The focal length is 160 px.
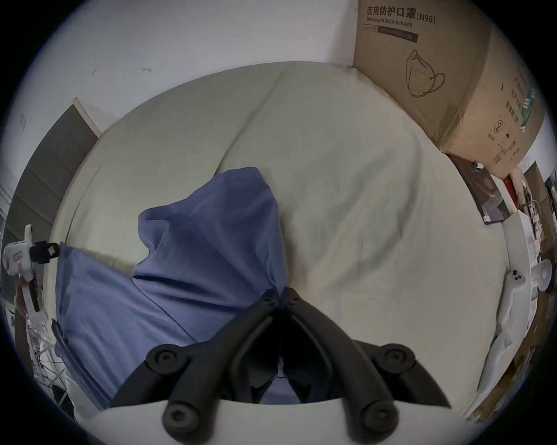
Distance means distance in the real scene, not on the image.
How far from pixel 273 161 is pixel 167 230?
0.146m

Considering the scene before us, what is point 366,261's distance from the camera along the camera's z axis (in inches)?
5.21

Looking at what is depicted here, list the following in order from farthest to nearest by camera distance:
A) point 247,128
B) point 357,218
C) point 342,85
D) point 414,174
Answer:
point 342,85, point 247,128, point 414,174, point 357,218

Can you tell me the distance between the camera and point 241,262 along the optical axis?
14.8 centimetres

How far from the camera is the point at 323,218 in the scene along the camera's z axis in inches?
6.03

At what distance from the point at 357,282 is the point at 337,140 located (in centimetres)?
18.2

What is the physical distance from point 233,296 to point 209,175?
0.143 meters

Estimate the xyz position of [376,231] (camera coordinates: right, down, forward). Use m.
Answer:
(0.096, 0.008, 0.143)

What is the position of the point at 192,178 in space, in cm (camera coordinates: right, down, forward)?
(-11.1, -5.8, 18.9)

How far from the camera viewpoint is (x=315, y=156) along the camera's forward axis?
7.40 inches

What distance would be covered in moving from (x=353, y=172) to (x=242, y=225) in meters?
0.138

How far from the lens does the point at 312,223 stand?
0.497 feet

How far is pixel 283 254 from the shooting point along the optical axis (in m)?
0.141

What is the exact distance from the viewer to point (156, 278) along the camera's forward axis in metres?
0.138

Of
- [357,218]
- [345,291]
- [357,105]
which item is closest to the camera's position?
[345,291]

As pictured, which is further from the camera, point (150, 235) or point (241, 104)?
point (241, 104)

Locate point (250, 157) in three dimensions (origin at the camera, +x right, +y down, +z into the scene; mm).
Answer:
(-35, -82, 195)

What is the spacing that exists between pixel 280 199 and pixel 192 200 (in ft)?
0.333

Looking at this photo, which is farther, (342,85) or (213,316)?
(342,85)

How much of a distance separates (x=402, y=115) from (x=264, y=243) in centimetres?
39.9

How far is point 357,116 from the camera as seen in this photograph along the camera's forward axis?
0.754 ft

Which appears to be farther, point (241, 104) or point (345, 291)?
point (241, 104)

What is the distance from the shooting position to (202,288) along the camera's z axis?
135mm
